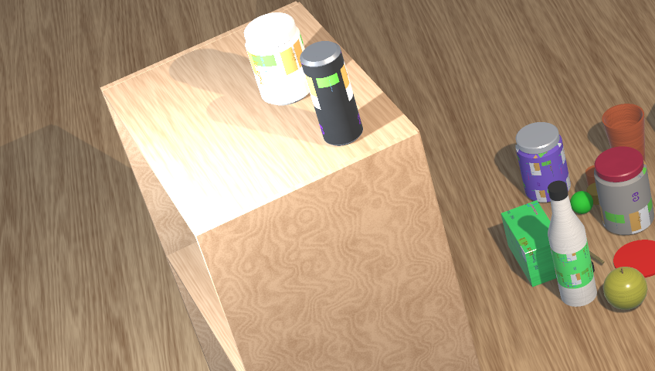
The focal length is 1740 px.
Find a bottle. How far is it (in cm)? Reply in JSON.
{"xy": [569, 250], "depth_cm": 277.6}
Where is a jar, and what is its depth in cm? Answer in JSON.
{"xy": [541, 159], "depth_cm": 301.0}
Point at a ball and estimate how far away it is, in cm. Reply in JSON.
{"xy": [582, 202], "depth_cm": 300.3}
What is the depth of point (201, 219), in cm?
219.4
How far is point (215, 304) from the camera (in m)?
2.56
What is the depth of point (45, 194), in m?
3.47
